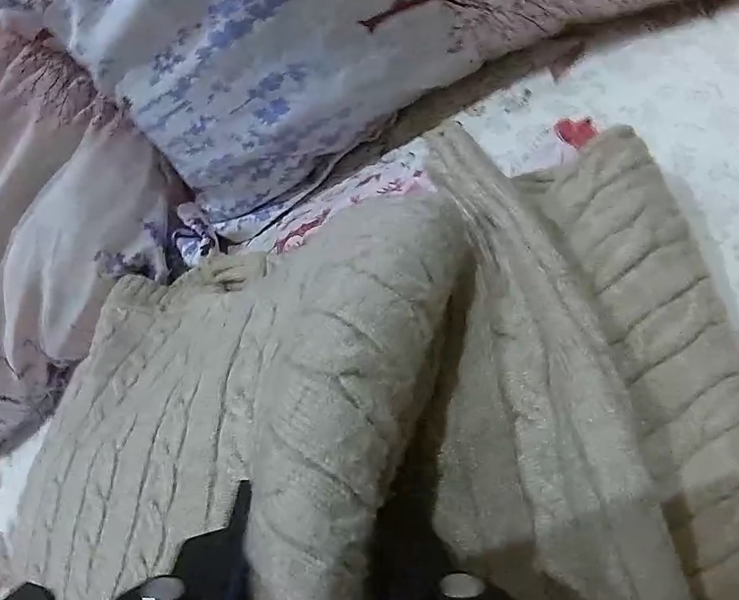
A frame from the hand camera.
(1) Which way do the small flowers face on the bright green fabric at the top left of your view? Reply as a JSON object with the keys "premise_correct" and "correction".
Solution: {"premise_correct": false, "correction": "The flowered fabric at the top left is pale white with blue flowers, not bright green."}
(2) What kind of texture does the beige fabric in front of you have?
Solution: A cable-knit texture
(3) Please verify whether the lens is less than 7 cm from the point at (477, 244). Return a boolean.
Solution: False
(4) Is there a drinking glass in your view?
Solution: No, there isn't.
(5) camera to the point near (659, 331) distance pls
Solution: Its depth is about 9.8 cm.
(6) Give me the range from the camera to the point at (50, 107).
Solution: Maybe 22.6 cm.
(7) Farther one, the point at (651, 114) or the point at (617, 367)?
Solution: I think the point at (651, 114).
